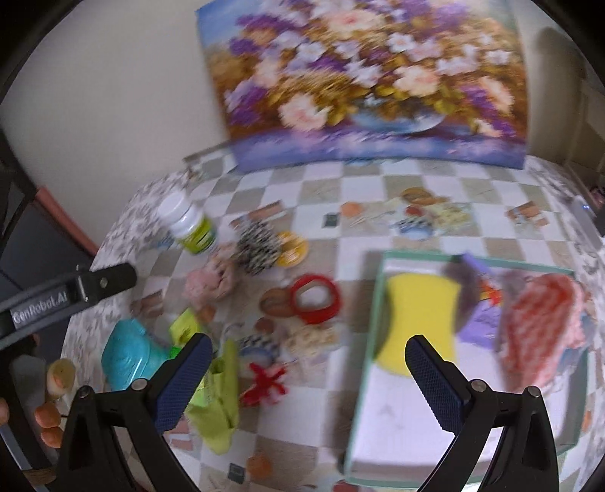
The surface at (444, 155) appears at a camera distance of 0.325 meters.
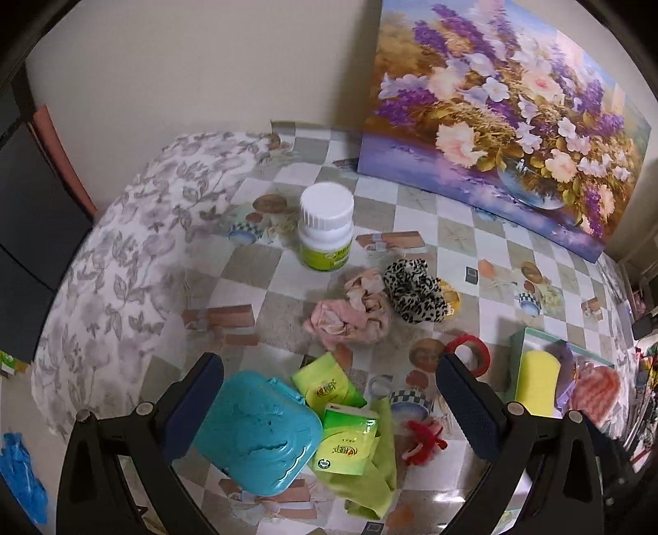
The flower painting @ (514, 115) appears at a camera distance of 0.239 meters.
